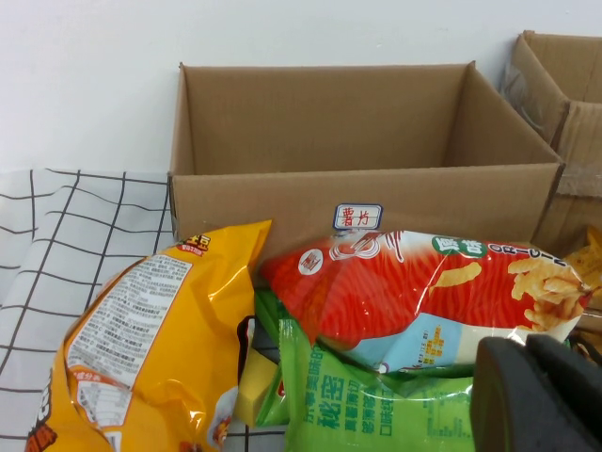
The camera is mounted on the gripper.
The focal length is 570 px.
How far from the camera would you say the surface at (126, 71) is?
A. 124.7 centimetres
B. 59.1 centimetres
B. 59.1 centimetres

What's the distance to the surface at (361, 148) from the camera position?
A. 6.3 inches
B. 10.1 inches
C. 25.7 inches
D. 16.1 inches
C. 25.7 inches

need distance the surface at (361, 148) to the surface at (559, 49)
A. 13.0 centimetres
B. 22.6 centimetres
B. 22.6 centimetres

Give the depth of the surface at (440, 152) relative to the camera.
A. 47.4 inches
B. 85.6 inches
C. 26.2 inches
C. 26.2 inches

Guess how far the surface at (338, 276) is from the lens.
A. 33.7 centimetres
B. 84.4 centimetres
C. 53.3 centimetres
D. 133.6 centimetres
A. 33.7 centimetres

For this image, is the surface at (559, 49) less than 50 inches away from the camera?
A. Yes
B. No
A. Yes

